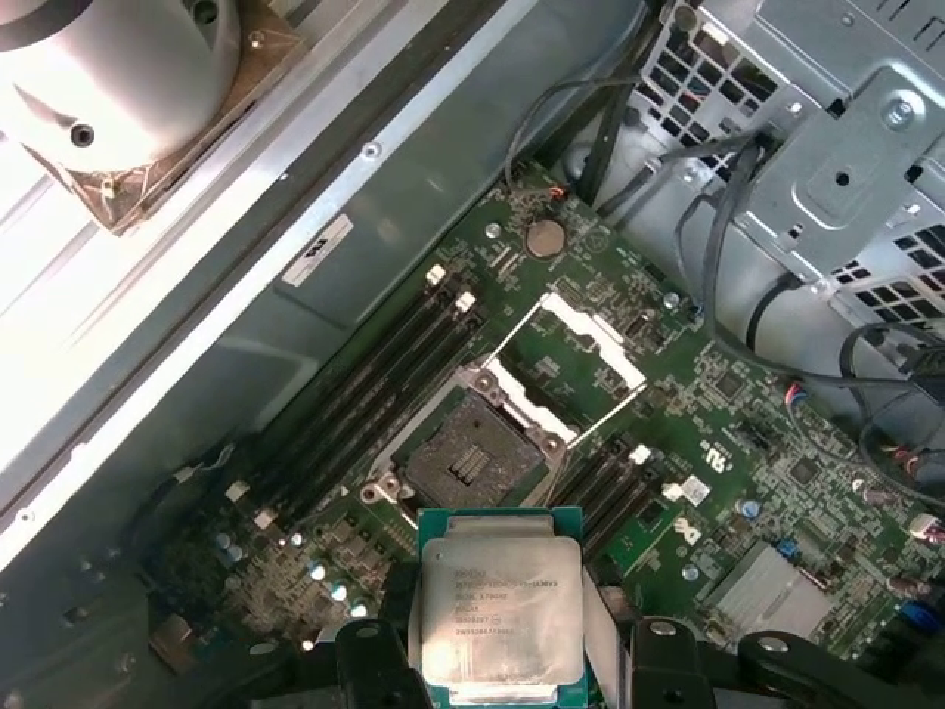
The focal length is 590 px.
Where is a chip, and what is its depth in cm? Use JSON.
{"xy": [474, 461], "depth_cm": 30.1}
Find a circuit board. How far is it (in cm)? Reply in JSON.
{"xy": [488, 390], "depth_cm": 30.0}
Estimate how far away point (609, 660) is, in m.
0.123
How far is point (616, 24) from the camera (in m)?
0.288
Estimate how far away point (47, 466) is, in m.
0.159
